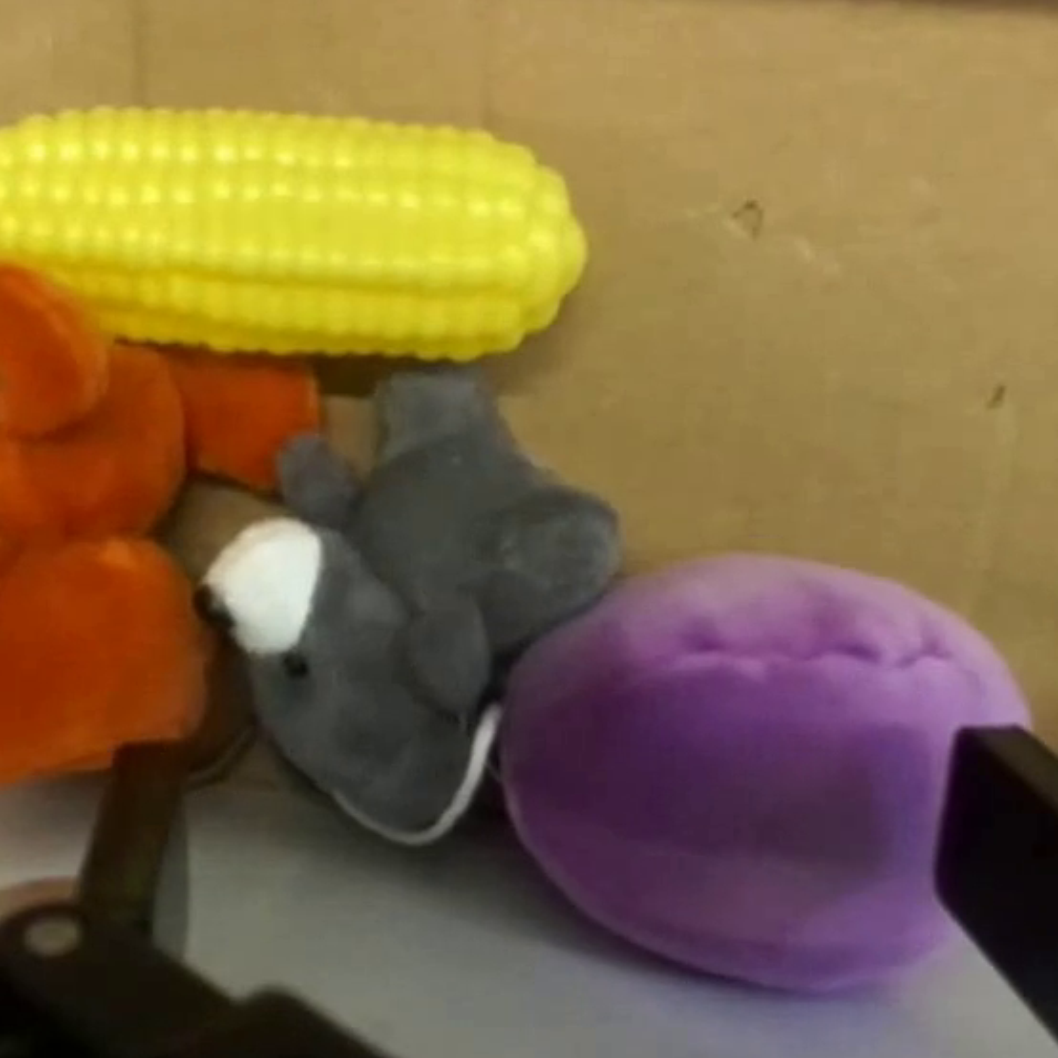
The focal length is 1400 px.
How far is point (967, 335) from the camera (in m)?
0.21
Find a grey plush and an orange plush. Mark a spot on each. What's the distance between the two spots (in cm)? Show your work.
Grey plush: pixel (369, 629), depth ≈ 20.6 cm
Orange plush: pixel (67, 608), depth ≈ 20.2 cm
Difference in the image plane ≈ 4.4 cm
Depth difference = 20.6 - 20.2 = 0.4 cm
Straight-line distance = sqrt(difference in the image plane^2 + depth difference^2) = sqrt(4.4^2 + 0.4^2) = 4.4 cm
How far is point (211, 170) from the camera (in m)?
0.20
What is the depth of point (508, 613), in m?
0.20
